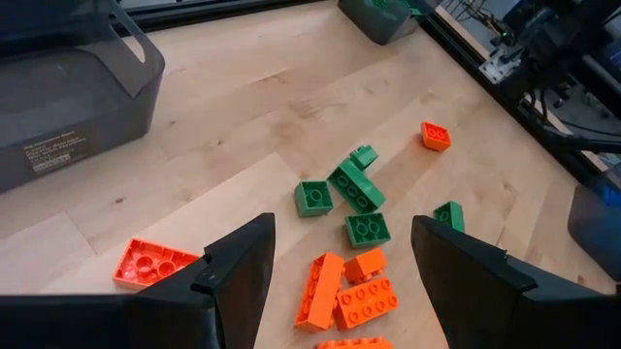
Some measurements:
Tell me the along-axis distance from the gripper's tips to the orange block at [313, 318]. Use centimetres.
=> 10.7 cm.
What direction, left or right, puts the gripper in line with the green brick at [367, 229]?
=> Right.
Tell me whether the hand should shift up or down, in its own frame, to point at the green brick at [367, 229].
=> Down.
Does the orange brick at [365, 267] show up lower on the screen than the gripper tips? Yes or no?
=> Yes.
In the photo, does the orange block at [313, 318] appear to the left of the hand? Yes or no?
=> Yes.
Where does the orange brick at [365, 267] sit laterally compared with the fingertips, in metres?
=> 0.039 m right.
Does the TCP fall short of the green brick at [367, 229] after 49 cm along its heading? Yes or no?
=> No.
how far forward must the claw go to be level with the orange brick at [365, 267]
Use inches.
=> 6.2 in.
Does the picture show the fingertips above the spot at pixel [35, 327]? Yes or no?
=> Yes.
